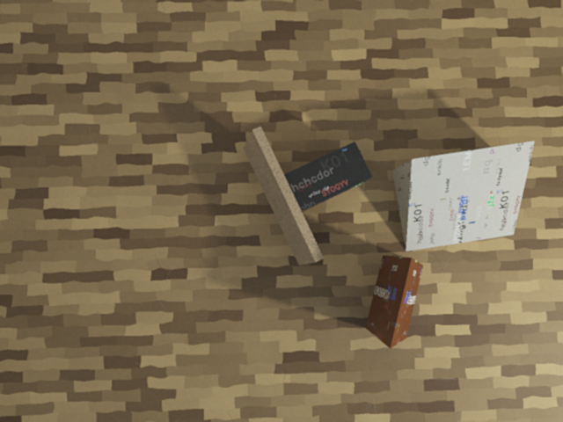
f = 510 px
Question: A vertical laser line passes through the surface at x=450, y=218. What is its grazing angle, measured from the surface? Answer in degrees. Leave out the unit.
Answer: 50

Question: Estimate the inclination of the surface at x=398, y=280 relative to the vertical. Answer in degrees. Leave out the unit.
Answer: 0

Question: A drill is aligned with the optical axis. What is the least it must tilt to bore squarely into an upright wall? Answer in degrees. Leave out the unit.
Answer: 86

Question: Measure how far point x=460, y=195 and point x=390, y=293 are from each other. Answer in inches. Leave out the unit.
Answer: 5.8

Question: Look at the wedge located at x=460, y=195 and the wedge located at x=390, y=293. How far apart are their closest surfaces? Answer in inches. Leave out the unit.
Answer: 0.5

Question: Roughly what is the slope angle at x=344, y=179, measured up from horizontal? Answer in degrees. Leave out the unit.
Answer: 0

